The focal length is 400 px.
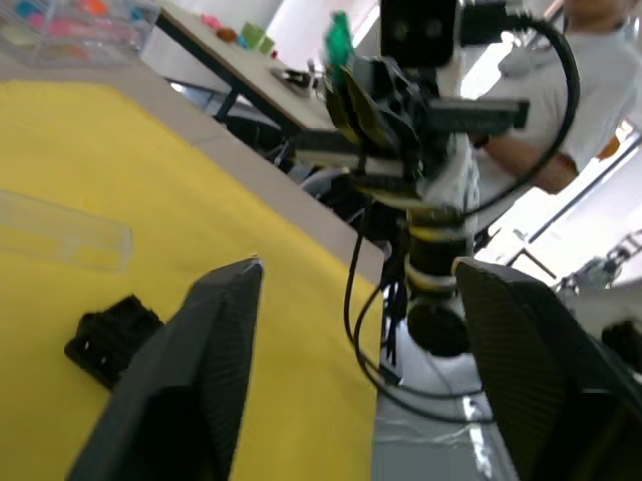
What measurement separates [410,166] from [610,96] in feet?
3.220

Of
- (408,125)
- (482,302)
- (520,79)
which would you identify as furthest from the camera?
(520,79)

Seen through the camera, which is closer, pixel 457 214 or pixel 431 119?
pixel 431 119

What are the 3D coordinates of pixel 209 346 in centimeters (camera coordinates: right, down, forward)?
(-1.7, 1.7, 6.0)

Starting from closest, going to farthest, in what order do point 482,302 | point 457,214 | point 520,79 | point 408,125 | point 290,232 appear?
point 482,302 < point 408,125 < point 457,214 < point 290,232 < point 520,79

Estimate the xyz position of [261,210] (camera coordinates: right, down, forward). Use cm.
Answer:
(-8.4, -3.3, 56.2)

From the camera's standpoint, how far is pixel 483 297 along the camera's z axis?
8.6 cm

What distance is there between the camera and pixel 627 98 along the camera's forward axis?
0.888m

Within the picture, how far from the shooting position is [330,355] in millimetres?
391

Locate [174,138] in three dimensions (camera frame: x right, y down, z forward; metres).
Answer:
(-0.210, -0.137, 0.563)

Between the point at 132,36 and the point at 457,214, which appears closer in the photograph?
the point at 457,214

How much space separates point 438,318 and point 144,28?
27.19 inches

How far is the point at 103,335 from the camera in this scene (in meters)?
0.224

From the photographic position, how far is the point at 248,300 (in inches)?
3.26

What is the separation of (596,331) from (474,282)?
10.75 inches

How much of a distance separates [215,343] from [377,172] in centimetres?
13.7

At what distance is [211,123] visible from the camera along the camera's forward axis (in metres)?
0.750

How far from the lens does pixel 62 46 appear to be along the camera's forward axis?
1.704 ft

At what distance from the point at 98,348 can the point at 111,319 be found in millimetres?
18

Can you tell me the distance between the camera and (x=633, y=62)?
2.899 feet

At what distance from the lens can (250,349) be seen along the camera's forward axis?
85mm

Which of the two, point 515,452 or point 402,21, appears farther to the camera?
point 402,21

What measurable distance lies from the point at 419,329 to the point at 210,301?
1.025ft
